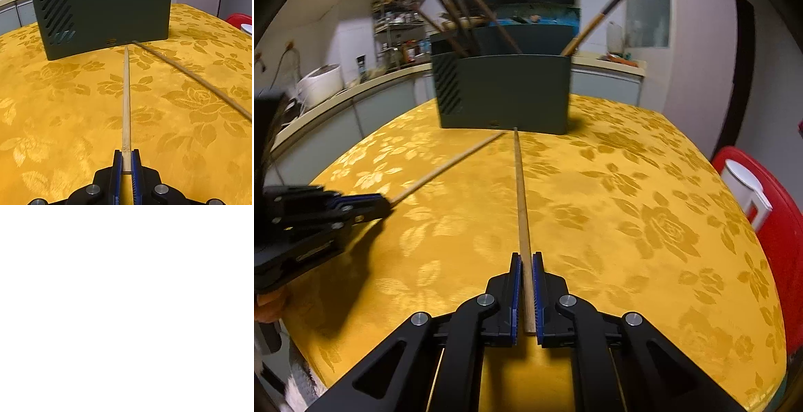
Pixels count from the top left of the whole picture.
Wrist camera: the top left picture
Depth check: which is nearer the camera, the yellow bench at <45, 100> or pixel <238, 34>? yellow bench at <45, 100>
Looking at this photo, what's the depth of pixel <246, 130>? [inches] 5.7
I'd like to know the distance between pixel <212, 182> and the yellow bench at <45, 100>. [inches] 7.2
